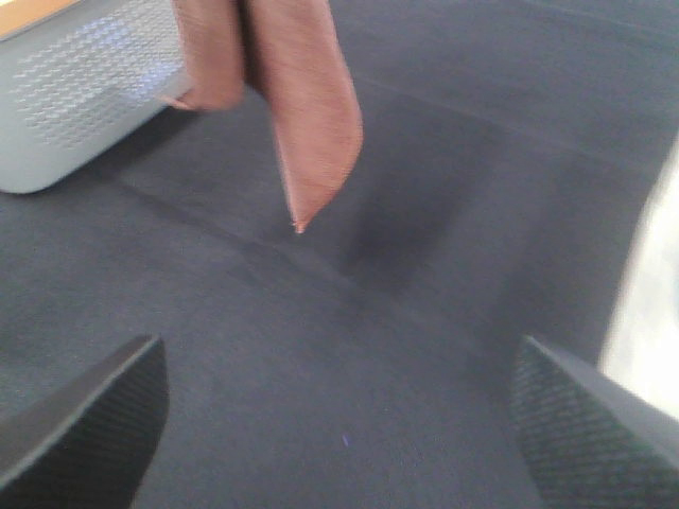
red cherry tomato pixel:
No red cherry tomato in this image
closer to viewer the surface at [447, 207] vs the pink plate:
Pink plate not visible
